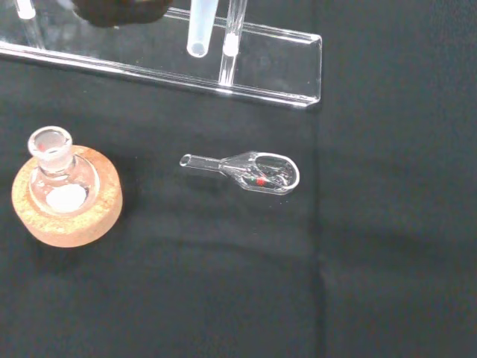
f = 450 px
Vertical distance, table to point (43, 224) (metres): 0.026
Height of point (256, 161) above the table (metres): 0.023
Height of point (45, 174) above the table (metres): 0.061
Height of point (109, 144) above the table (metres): 0.000
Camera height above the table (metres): 0.359
